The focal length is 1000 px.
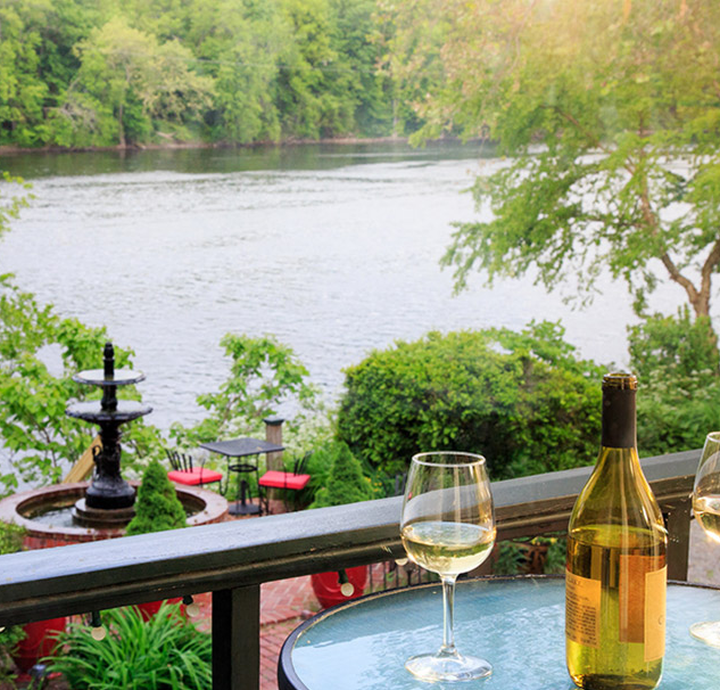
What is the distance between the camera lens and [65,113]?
268 inches

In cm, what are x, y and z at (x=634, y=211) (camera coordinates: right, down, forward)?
(237, -115, 860)

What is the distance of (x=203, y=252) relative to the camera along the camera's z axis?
7671mm

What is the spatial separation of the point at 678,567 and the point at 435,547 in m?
0.63

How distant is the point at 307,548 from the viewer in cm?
94

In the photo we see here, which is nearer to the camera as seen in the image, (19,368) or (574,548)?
(574,548)

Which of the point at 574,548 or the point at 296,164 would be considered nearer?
the point at 574,548

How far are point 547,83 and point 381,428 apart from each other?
394cm

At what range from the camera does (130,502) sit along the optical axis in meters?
4.80

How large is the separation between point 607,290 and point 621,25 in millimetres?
2182

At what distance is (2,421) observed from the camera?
5.81 meters

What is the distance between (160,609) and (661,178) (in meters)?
6.36

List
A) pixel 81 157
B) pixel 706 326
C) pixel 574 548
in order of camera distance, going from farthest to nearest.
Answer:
pixel 706 326, pixel 81 157, pixel 574 548

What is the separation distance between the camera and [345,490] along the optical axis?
447cm

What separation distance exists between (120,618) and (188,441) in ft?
10.7

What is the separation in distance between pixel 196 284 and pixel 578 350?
319 cm

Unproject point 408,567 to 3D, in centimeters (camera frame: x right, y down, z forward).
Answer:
(20, 91, 407)

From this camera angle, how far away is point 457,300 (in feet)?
27.5

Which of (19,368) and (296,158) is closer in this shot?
(19,368)

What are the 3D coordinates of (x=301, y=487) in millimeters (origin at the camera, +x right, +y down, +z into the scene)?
(-338, 832, 5824)

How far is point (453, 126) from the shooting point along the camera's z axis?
334 inches

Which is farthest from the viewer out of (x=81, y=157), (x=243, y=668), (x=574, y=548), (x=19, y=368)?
(x=81, y=157)

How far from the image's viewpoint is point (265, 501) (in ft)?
19.2
